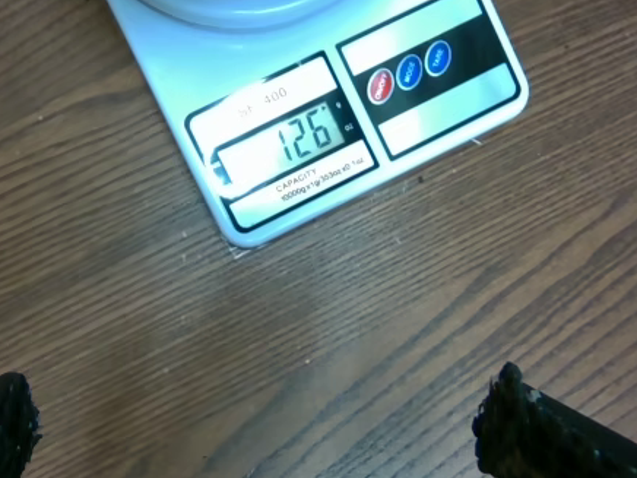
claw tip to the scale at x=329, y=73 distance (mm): 153
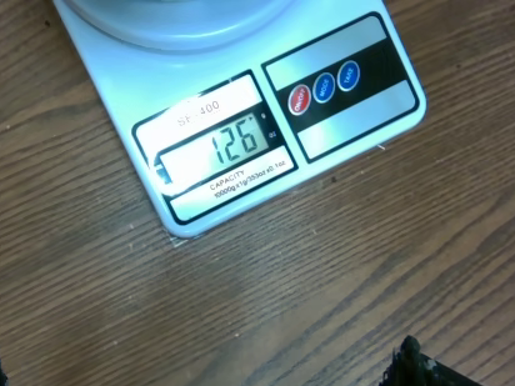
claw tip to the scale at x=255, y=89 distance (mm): 152
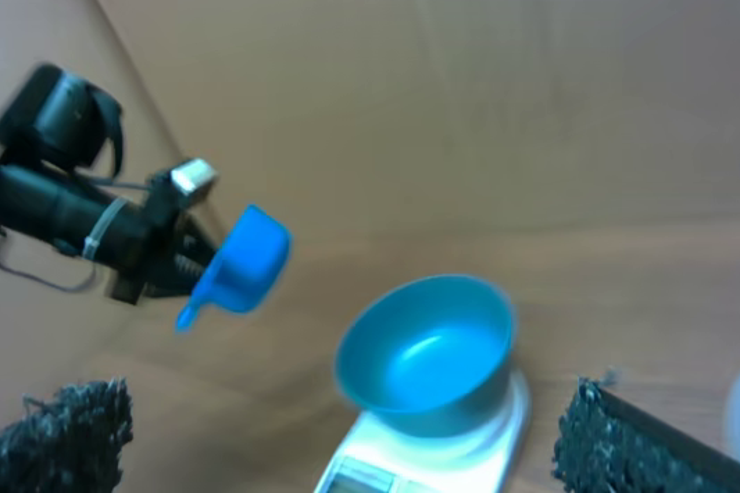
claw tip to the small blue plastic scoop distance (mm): 257
